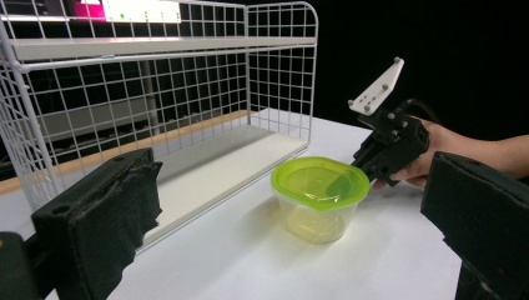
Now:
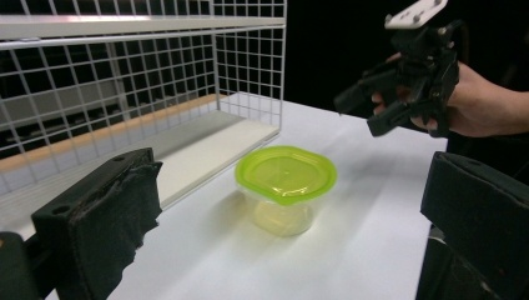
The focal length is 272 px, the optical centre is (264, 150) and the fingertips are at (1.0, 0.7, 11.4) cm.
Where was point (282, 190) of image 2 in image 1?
[315, 197]
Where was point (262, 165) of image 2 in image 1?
[296, 174]
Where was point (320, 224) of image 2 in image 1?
[351, 233]
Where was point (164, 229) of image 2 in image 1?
[199, 232]
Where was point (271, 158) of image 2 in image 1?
[304, 167]
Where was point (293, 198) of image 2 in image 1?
[327, 204]
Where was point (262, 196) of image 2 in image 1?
[298, 202]
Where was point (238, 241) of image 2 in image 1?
[272, 246]
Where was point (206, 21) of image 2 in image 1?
[241, 41]
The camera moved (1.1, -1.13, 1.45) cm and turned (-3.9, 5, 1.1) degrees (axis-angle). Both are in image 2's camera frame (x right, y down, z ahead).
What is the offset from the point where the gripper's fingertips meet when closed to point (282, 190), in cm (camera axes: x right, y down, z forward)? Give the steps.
Match in image 1: (315, 197)
Lens distortion: small
Corrected for the turn = (315, 197) rotated by (3.9, -5, -1.1) degrees = (291, 177)
Parallax in y = 177 − 190 = -13 px
Pixels from centre = 177 − 150 = 27 px
Depth = (focal length × move down − pixels from centre × move ahead) / parallax = (272 × (-1.13) − 27 × 1.45) / (-13) = (-307.36 − 39.15) / (-13) = -346.51 / (-13) = 26.7 cm
Right of the camera = (x − centre x) × depth / focal length = (282 − 264) × 26.7 / 272 = 1.8 cm
Down from the camera = (y − centre y) × depth / focal length = (190 − 150) × 26.7 / 272 = 3.9 cm
Offset = (right, down, depth) − fingertips = (1.8, 3.9, 26.7) − (1.0, 0.7, 11.4) = (0.8, 3.2, 15.3) cm
Between the fingers? no
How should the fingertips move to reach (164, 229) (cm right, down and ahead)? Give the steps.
Match in image 1: (199, 232)
Lens distortion: small
Corrected for the turn = (199, 232) rotated by (3.9, -5, -1.1) degrees = (176, 215)
Parallax in y = 215 − 229 = -14 px
Pixels from centre = 215 − 150 = 65 px
Depth = (focal length × move down − pixels from centre × move ahead) / parallax = (272 × (-1.13) − 65 × 1.45) / (-14) = (-307.36 − 94.25) / (-14) = -401.61 / (-14) = 28.7 cm
Right of the camera = (x − centre x) × depth / focal length = (164 − 264) × 28.7 / 272 = -10.6 cm
Down from the camera = (y − centre y) × depth / focal length = (229 − 150) × 28.7 / 272 = 8.3 cm
Offset = (right, down, depth) − fingertips = (-10.6, 8.3, 28.7) − (1.0, 0.7, 11.4) = (-11.6, 7.6, 17.3) cm
Between the fingers? no
